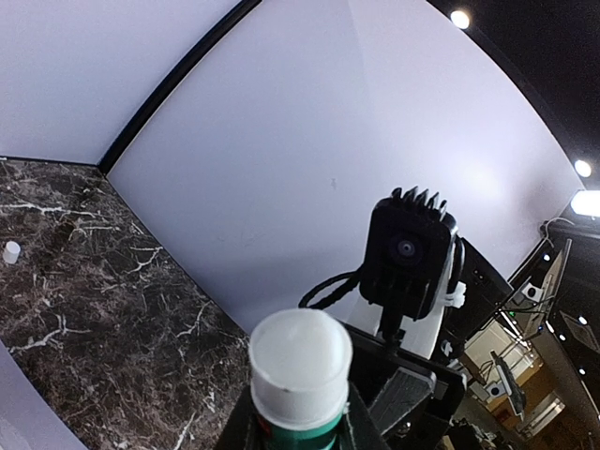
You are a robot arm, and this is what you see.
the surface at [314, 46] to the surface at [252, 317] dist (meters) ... 0.71
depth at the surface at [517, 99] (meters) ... 0.66
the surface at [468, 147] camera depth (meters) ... 0.69
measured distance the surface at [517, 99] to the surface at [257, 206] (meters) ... 0.74
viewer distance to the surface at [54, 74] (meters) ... 0.45
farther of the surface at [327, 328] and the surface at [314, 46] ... surface at [314, 46]
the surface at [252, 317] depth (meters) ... 0.80
